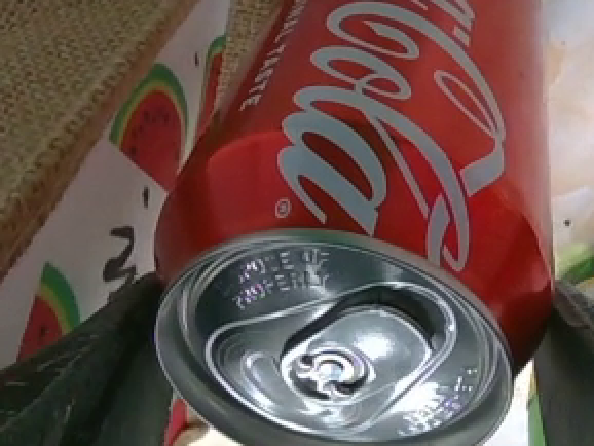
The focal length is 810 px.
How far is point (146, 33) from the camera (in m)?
0.153
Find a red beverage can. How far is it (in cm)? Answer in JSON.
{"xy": [352, 241], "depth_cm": 10.2}
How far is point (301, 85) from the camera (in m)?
0.119
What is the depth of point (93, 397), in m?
0.096
